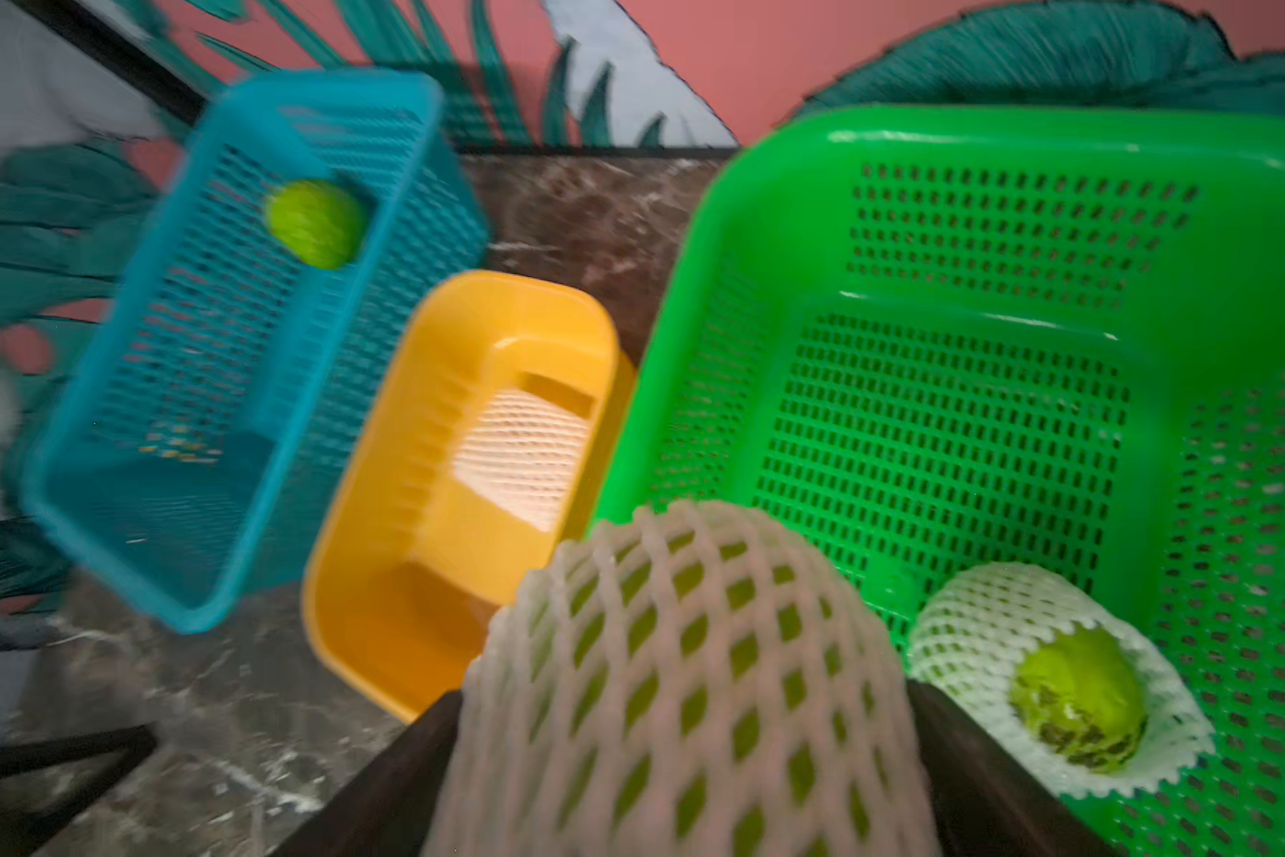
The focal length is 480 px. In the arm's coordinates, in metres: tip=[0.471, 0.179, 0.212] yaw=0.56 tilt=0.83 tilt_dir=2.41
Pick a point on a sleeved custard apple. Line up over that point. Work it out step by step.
Sleeved custard apple: pixel (670, 592)
Spot straight below the gripper: (684, 713)
Error right in the image ≈ 0.006 m, after correcting for the viewing angle (in raw pixels, the point is left of the landing spot)
Error up in the image ≈ 0.020 m
Image right, in the arm's axes = (cos(yaw), sin(yaw)) = (cos(0.56), sin(0.56)) = (0.847, 0.531)
Image up, in the arm's axes = (-sin(yaw), cos(yaw)) = (-0.531, 0.847)
Move = error right × image right + error up × image up = 0.006 × (0.847, 0.531) + 0.020 × (-0.531, 0.847) = (-0.006, 0.020) m
New position = tip + move = (0.471, 0.179) + (-0.006, 0.020) = (0.465, 0.199) m
Length of the move = √((-0.006)² + 0.020²) = 0.021 m
Lined up before moving (within 0.02 m)? 0.021 ≥ 0.02, so no
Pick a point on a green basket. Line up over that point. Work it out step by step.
Green basket: pixel (1043, 130)
Spot straight below the gripper: (684, 713)
Error right in the image ≈ 0.125 m
Error up in the image ≈ 0.190 m
Image right, in the arm's axes = (cos(yaw), sin(yaw)) = (cos(0.56), sin(0.56)) = (0.847, 0.531)
Image up, in the arm's axes = (-sin(yaw), cos(yaw)) = (-0.531, 0.847)
Move = error right × image right + error up × image up = 0.125 × (0.847, 0.531) + 0.190 × (-0.531, 0.847) = (0.005, 0.227) m
New position = tip + move = (0.471, 0.179) + (0.005, 0.227) = (0.476, 0.406) m
Length of the move = √(0.005² + 0.227²) = 0.227 m
Lined up before moving (within 0.02 m)? 0.227 ≥ 0.02, so no
